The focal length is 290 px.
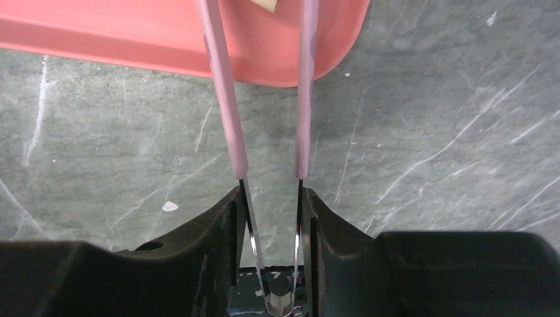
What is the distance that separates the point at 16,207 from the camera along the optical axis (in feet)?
0.57

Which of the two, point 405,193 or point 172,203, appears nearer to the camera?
point 172,203

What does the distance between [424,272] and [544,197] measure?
30.7 cm

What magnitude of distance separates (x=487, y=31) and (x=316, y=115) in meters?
0.10

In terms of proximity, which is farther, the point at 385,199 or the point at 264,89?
the point at 385,199

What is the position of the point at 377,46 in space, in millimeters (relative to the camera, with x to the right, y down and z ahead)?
(48, -58, 149)

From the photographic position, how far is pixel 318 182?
199 mm

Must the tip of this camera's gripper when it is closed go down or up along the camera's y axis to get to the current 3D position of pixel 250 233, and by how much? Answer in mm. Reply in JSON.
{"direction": "down", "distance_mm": 39}

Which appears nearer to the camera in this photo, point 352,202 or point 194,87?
point 194,87

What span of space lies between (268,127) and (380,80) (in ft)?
0.23

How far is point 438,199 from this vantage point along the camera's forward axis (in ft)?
0.75

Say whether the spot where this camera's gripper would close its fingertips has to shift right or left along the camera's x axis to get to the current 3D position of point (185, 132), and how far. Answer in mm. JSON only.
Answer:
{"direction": "left", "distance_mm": 50}

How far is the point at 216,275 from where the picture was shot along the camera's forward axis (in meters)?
0.08

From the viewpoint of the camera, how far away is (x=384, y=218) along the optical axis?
23.3 cm

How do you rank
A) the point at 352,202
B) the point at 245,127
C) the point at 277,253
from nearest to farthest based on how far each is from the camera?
the point at 245,127
the point at 352,202
the point at 277,253

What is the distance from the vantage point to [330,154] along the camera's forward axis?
7.34 inches

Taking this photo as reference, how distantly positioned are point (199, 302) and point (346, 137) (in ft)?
0.45

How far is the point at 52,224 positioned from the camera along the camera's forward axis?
0.612ft

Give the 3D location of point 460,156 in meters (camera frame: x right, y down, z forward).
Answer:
(0.126, -0.001, 0.205)

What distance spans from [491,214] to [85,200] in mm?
320

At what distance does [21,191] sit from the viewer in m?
0.17

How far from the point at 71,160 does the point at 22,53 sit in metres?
0.06

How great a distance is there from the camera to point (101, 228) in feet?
0.64

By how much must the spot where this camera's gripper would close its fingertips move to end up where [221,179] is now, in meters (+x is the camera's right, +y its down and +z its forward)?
(-0.035, -0.004, 0.036)

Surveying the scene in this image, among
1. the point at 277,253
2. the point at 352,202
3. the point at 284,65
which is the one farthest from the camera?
the point at 277,253

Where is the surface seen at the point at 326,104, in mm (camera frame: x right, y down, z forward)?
(24, -30, 165)

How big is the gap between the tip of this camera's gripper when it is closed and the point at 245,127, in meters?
0.04
